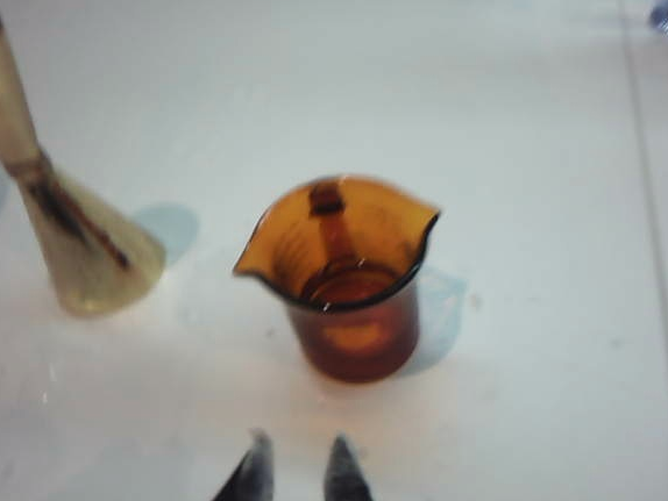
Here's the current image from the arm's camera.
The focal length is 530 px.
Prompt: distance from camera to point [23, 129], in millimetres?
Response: approx. 192 mm

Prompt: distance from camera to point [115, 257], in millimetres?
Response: approx. 239 mm

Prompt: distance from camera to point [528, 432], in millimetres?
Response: approx. 184 mm

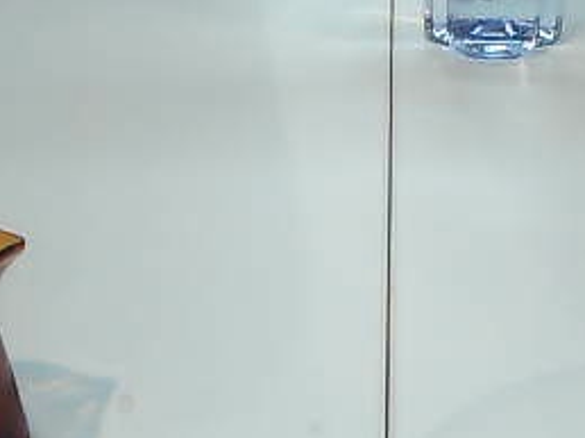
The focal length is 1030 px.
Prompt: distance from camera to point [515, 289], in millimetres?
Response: approx. 317 mm

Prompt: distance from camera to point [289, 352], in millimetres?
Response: approx. 300 mm

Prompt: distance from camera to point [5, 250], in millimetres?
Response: approx. 247 mm

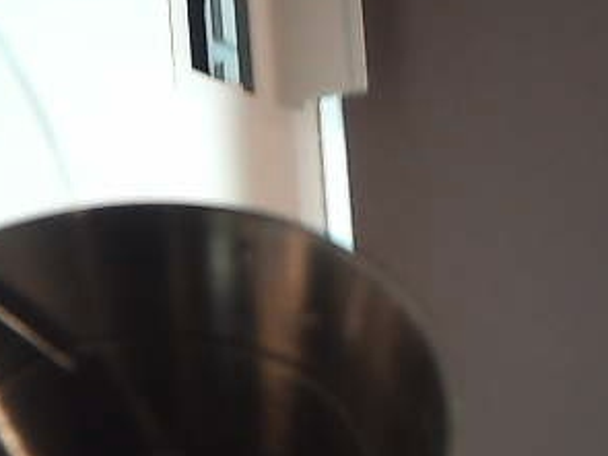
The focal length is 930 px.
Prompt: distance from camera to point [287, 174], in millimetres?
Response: approx. 556 mm

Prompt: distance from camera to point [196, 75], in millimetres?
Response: approx. 483 mm

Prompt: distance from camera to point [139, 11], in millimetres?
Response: approx. 447 mm

